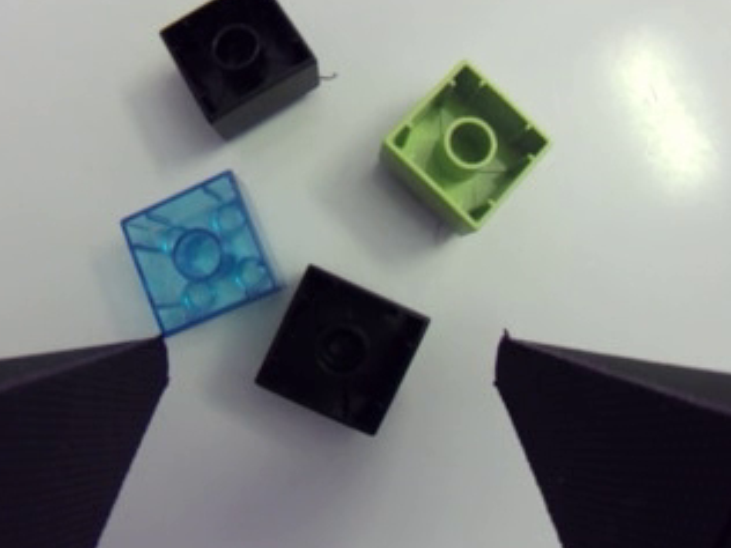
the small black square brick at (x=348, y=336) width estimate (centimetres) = 3
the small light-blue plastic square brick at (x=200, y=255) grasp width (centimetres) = 3
